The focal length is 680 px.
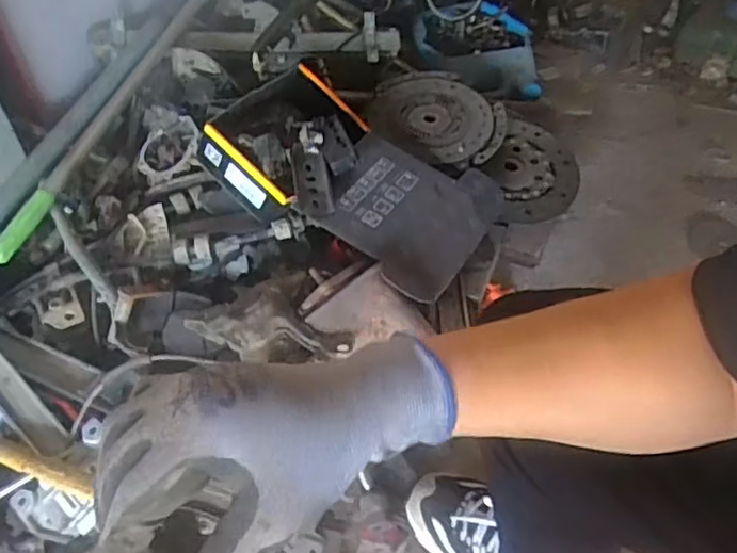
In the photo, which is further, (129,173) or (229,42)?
(229,42)

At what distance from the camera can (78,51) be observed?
1.240 m

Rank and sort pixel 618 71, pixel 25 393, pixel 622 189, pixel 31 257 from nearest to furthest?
pixel 25 393
pixel 31 257
pixel 622 189
pixel 618 71

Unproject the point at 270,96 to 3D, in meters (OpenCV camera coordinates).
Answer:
(-0.149, -0.273, 1.019)

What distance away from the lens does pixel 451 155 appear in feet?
3.448

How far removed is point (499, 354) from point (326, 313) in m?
0.542

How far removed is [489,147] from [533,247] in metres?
0.175

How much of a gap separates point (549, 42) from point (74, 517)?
1271mm

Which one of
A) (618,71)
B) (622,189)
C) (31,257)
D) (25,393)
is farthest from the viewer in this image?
(618,71)

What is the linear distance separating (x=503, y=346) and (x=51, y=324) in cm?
75.4

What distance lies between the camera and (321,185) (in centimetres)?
95.7

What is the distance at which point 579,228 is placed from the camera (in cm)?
113.3

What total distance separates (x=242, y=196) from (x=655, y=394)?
29.43 inches

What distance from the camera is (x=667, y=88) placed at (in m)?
1.377

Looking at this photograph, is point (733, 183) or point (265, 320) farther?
point (733, 183)

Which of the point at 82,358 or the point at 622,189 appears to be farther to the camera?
the point at 622,189

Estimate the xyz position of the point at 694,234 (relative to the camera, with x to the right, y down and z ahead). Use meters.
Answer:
(0.539, -0.070, 1.133)

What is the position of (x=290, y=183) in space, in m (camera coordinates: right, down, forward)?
(-0.109, -0.131, 0.952)

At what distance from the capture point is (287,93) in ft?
3.384

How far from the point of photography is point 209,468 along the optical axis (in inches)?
10.88

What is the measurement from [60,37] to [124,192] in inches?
15.87

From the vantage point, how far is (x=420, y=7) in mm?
1379

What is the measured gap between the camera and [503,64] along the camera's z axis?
130.2 cm
